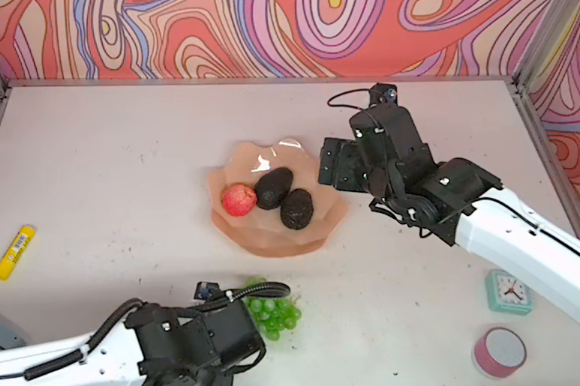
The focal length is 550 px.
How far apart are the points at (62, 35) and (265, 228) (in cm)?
60.3
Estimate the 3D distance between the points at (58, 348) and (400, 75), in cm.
100.8
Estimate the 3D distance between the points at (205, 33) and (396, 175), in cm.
68.2
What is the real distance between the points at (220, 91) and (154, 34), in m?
0.20
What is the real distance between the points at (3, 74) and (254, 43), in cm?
57.2
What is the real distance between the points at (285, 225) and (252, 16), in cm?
45.5
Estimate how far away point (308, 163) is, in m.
1.05
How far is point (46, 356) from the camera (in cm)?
48.4
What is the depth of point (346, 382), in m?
0.83
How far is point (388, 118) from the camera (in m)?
0.60
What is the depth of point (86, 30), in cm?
116.6
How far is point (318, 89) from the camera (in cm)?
127.5
